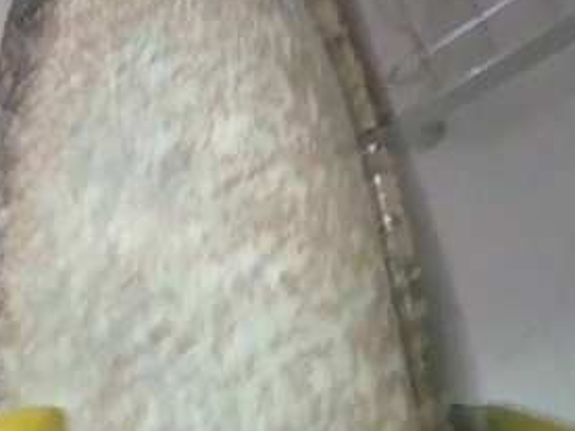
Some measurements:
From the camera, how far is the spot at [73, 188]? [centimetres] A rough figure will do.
21
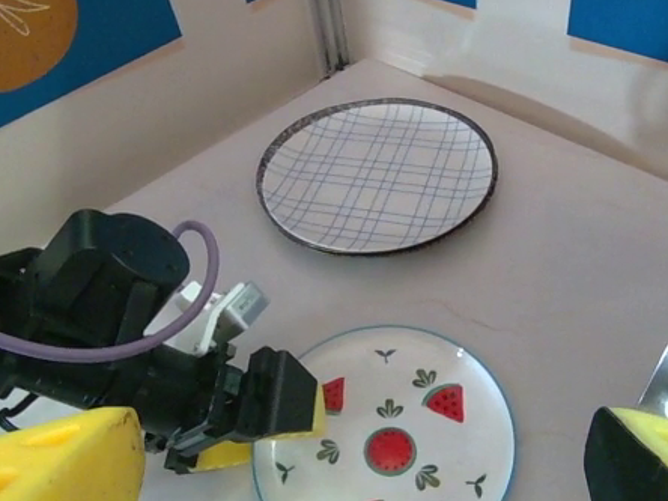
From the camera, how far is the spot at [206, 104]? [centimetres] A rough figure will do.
85
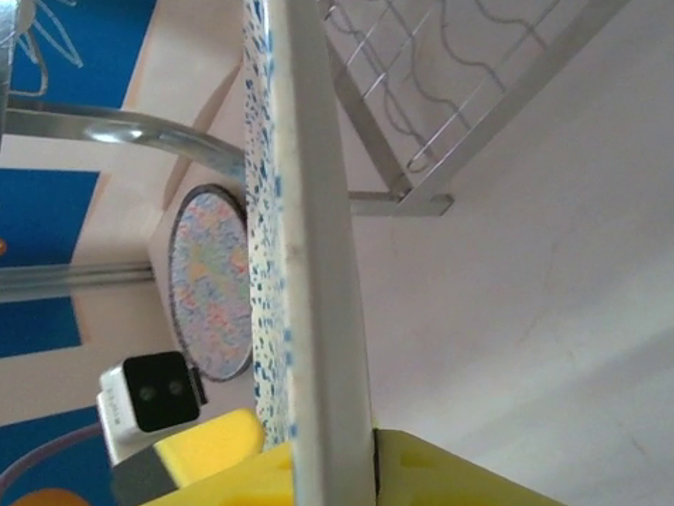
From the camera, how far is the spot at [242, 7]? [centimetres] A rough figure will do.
67
